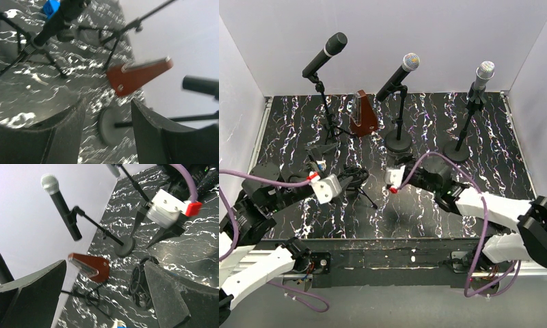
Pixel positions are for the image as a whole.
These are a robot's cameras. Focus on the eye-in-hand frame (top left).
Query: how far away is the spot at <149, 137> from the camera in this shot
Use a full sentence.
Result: The spot at <149, 137> is at a depth of 83 mm.
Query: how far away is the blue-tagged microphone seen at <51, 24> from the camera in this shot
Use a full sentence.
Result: The blue-tagged microphone seen at <51, 24> is at a depth of 167 mm.
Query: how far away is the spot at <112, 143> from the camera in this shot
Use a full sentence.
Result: The spot at <112, 143> is at a depth of 375 mm.
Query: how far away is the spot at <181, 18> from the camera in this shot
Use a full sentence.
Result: The spot at <181, 18> is at a depth of 566 mm.
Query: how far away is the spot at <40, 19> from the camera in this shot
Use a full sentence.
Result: The spot at <40, 19> is at a depth of 322 mm.
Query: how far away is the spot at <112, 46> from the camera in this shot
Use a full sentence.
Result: The spot at <112, 46> is at a depth of 548 mm.
